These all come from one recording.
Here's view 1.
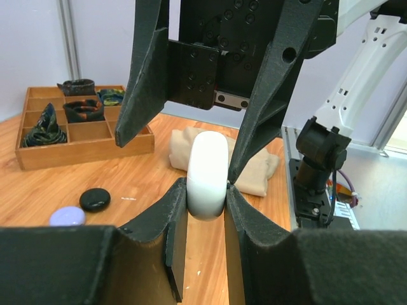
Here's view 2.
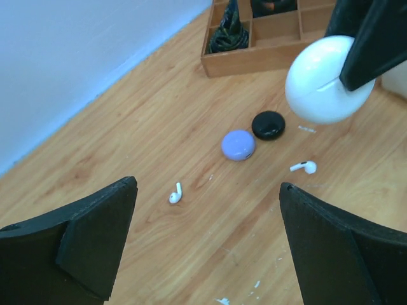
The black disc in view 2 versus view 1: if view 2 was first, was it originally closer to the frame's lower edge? no
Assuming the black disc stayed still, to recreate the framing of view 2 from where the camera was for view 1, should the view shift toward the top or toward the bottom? toward the bottom
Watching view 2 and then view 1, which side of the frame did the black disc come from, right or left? right
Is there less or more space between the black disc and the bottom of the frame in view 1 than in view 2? less
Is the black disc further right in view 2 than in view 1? yes
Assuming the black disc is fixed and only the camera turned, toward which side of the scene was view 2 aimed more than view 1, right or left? left
